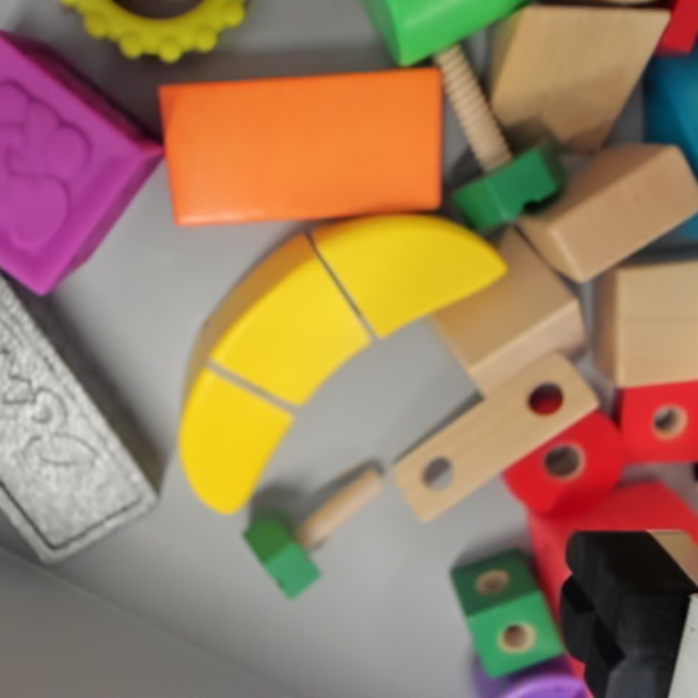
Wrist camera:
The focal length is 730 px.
<question>Does a push to the right in the image carry the purple block @ (21, 159) toward or away from the orange block @ (320, 146)?</question>
<answer>Toward.</answer>
<question>If the photo is flipped horizontally, on which side of the purple block @ (21, 159) would the orange block @ (320, 146) appear: left or right?</question>
<answer>Left.</answer>
